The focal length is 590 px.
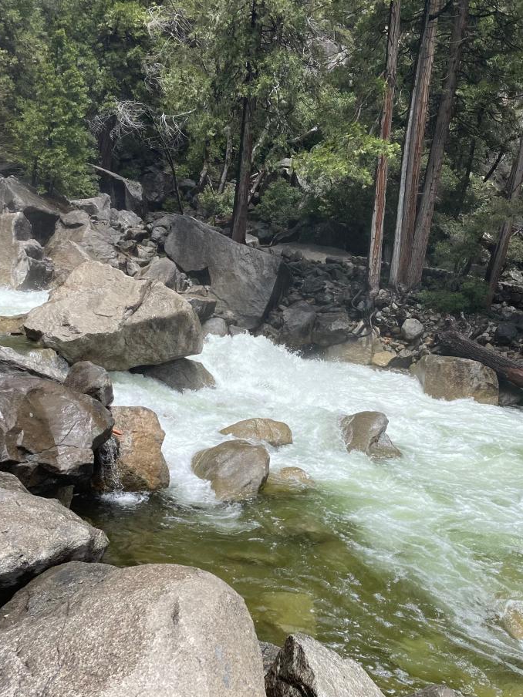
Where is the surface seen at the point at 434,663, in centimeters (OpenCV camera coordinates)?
(164, 299, 528)

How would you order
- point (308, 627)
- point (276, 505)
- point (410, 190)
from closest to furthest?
point (308, 627)
point (276, 505)
point (410, 190)

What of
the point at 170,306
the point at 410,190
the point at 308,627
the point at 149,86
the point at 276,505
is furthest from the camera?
the point at 149,86

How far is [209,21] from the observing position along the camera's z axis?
59.0 ft

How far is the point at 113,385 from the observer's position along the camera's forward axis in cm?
1130

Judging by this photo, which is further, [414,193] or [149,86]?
[149,86]

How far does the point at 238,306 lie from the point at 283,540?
1125cm

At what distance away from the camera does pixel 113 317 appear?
11536mm

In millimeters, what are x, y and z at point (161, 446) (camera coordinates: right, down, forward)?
(-1522, 1508, 9108)

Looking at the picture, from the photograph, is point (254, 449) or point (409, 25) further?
point (409, 25)

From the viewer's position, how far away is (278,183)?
24381mm

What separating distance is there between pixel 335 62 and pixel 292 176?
5621 mm

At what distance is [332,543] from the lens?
736 cm

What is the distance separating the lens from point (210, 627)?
3164 mm

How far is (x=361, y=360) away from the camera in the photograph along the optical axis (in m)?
17.2

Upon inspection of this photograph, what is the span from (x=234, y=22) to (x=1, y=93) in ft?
34.7

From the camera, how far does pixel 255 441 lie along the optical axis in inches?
400

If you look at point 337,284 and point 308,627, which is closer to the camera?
point 308,627

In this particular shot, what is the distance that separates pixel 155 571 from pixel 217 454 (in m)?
5.32

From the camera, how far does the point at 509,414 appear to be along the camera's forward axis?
13773mm

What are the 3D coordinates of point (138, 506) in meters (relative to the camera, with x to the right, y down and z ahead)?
(-1.65, 2.13, 7.92)

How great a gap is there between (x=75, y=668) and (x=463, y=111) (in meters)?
22.7

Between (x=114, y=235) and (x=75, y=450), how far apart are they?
13849 mm
